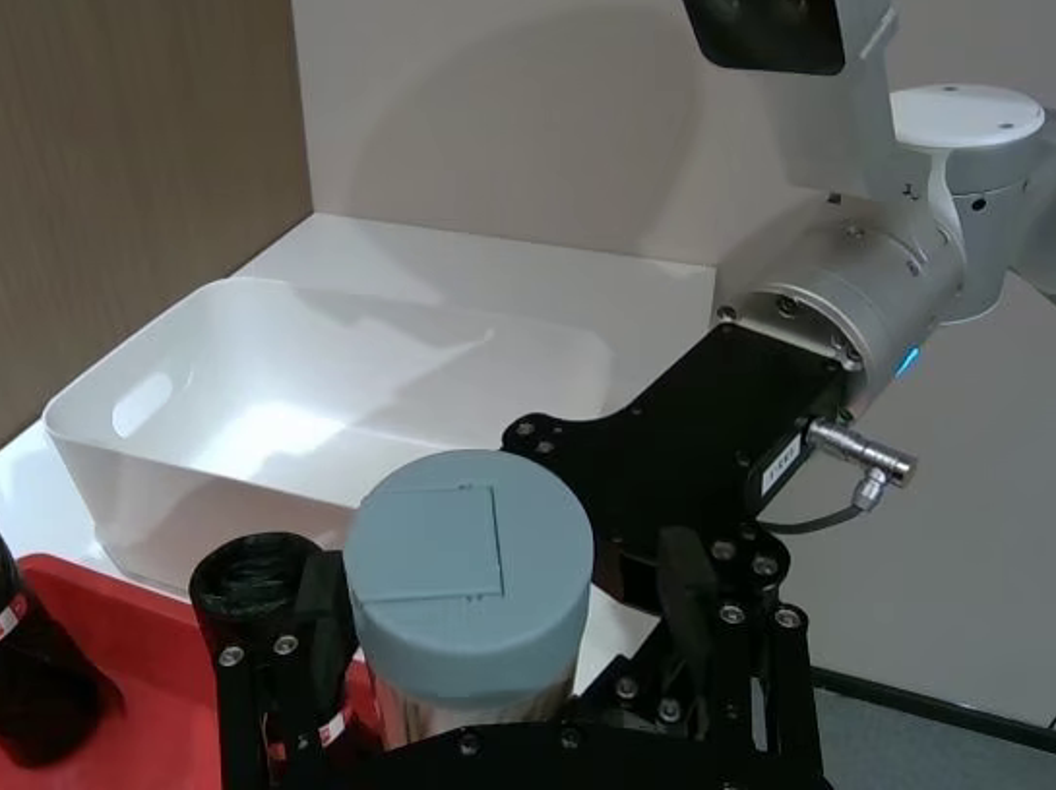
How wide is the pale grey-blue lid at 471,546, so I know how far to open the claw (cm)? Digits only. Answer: 4.5
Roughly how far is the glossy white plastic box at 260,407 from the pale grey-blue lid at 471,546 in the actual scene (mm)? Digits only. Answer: 478
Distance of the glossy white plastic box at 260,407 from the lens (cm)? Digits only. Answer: 59.3
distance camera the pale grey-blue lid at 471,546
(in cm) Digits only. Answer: 14.5
